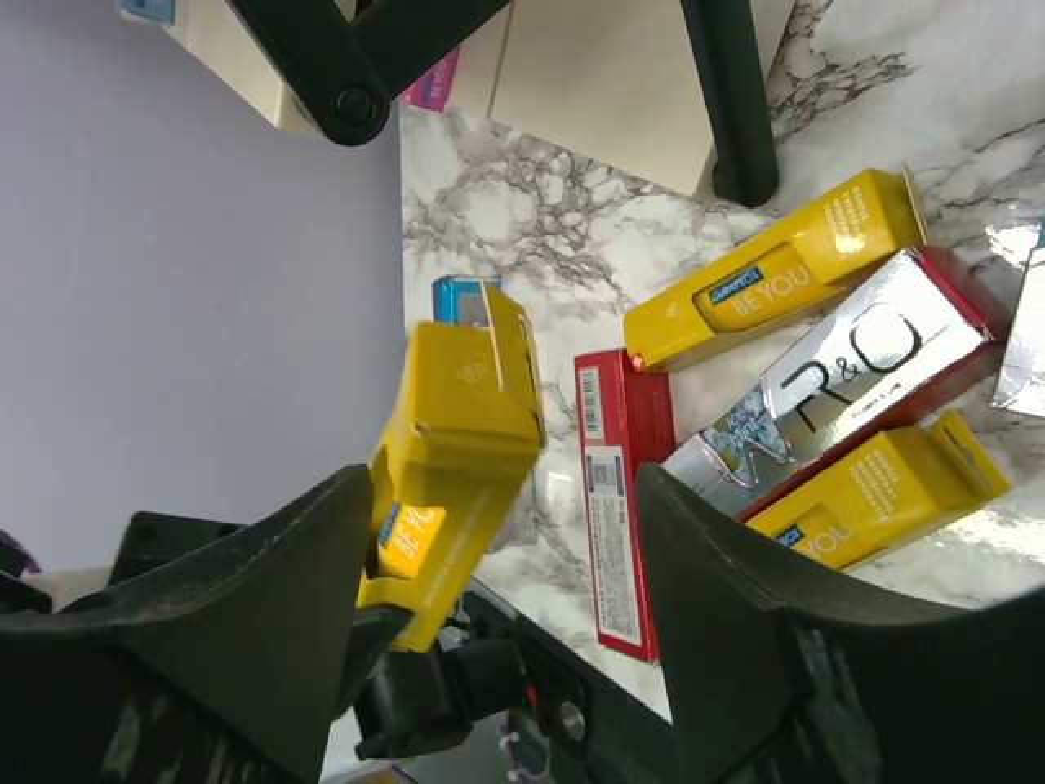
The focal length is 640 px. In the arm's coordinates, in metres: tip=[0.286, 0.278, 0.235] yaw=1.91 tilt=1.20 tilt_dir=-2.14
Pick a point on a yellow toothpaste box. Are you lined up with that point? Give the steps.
Yellow toothpaste box: at (462, 441)
Spot straight below the gripper: (937, 426)
Gap right in the picture ≈ -0.007 m
Gap up in the picture ≈ 0.009 m (measured parallel to the ground, though from here the point appears below the landing spot)
Picture right, in the arm's axes = (cos(yaw), sin(yaw)) = (cos(1.91), sin(1.91)) = (-0.333, 0.943)
Picture up, in the arm's axes = (-sin(yaw), cos(yaw)) = (-0.943, -0.333)
Move = gap right × picture right + gap up × picture up = -0.007 × (-0.333, 0.943) + 0.009 × (-0.943, -0.333) = (-0.006, -0.010) m
Target = tip + move = (0.286, 0.278) + (-0.006, -0.010) = (0.280, 0.268) m
Distance to move = √((-0.006)² + (-0.010)²) = 0.012 m
Lined up (within 0.02 m)? 0.012 < 0.02, so yes
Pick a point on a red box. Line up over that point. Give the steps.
Red box: at (626, 428)
Spot straight below the gripper: (937, 426)
Gap right in the picture ≈ -0.156 m
Gap up in the picture ≈ -0.011 m
Picture right, in the arm's axes = (cos(yaw), sin(yaw)) = (cos(1.91), sin(1.91)) = (-0.333, 0.943)
Picture up, in the arm's axes = (-sin(yaw), cos(yaw)) = (-0.943, -0.333)
Move = gap right × picture right + gap up × picture up = -0.156 × (-0.333, 0.943) + (-0.011) × (-0.943, -0.333) = (0.062, -0.143) m
Target = tip + move = (0.286, 0.278) + (0.062, -0.143) = (0.348, 0.135) m
Distance to move = √(0.062² + (-0.143)²) = 0.156 m
Lined up to begin with (within 0.02 m)? 0.156 ≥ 0.02, so no
